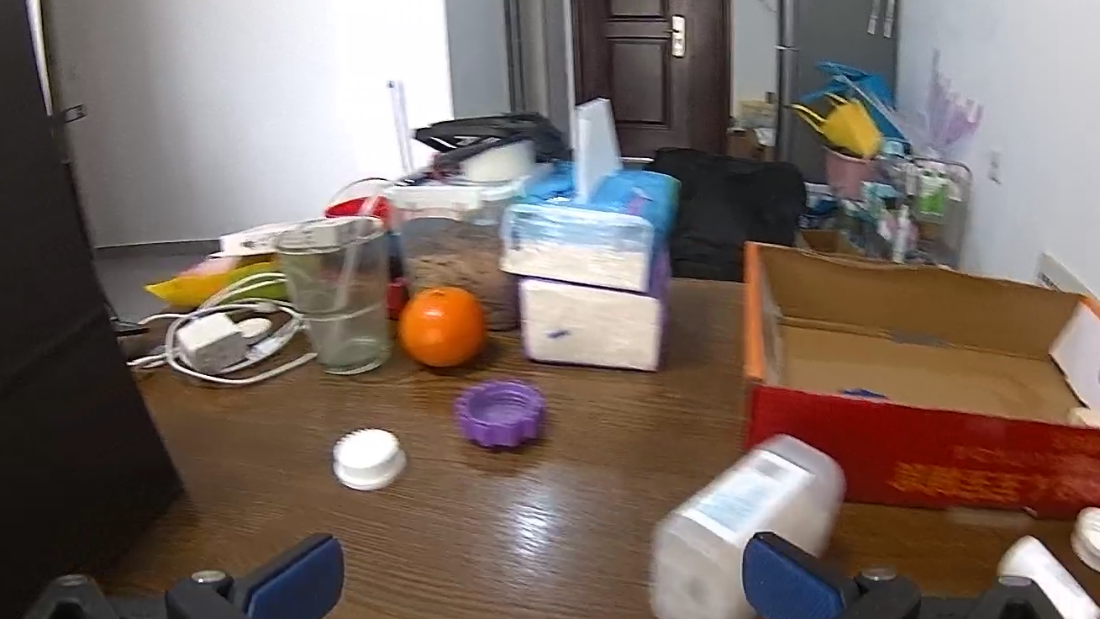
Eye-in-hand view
Question: If the white cap at (368, 458) were picked up and set down at the red cardboard box at (979, 371), which way would it have moved across the image: left or right?
Answer: right

Question: is the white cap at (368, 458) less than 7 cm across
Answer: yes

